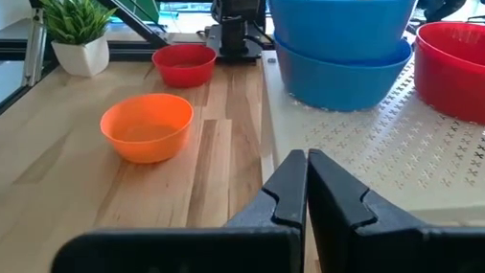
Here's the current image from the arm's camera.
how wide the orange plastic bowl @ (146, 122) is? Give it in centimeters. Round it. 11 cm.
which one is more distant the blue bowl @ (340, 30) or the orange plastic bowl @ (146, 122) The orange plastic bowl.
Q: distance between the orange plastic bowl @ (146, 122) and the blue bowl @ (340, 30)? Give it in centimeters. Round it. 35 cm.
